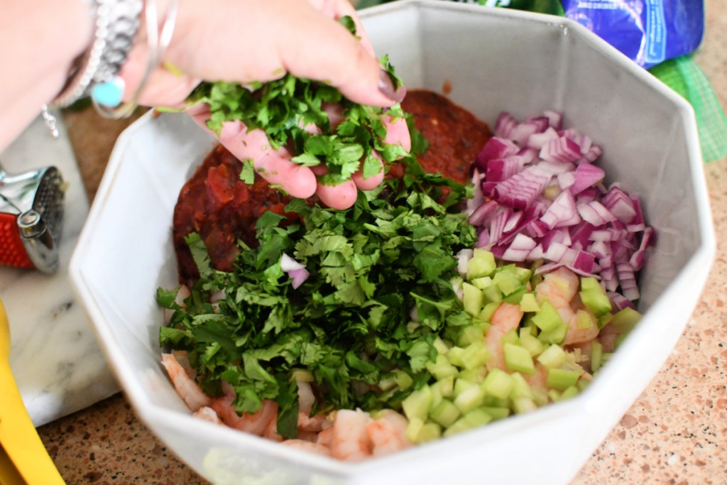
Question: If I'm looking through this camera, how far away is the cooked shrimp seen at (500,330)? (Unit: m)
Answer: About 0.466 m.

